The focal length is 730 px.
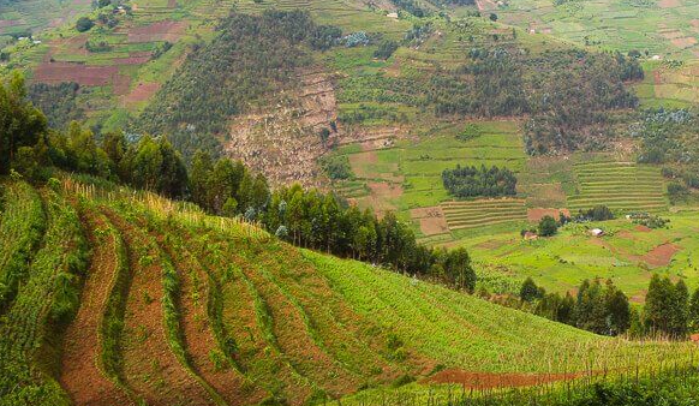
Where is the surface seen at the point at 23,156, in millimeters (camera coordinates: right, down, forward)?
(-18445, -2614, 41437)

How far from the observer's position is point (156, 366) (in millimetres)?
27380

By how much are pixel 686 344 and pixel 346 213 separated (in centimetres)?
2581

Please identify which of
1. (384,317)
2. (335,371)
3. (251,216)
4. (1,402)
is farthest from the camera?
(251,216)

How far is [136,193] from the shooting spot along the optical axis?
4833cm

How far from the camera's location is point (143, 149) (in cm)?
5648

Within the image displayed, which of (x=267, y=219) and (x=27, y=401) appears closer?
(x=27, y=401)

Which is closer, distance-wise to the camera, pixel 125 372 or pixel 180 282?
pixel 125 372

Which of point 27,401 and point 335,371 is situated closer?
point 27,401

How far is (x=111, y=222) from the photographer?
37089 millimetres

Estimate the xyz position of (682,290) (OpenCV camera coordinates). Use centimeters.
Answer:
(2484, 649, 5409)

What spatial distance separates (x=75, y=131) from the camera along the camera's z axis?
55181mm

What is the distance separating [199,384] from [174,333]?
377cm

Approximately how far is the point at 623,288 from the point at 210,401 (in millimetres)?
59248

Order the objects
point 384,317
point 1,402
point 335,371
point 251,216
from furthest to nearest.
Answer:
point 251,216
point 384,317
point 335,371
point 1,402

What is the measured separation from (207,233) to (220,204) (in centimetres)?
2032

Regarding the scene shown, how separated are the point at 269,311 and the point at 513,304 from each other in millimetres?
30267

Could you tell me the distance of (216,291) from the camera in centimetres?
3390

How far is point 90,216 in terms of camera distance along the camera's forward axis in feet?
122

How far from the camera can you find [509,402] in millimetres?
24426

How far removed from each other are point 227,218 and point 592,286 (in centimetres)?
3182

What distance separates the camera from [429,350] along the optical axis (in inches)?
1316

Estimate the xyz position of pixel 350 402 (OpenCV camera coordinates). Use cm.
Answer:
(2, 750, 2735)
